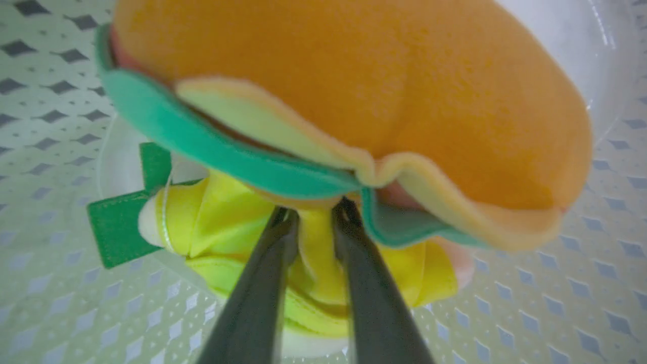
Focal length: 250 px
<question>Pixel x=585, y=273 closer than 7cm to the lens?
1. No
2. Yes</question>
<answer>1</answer>
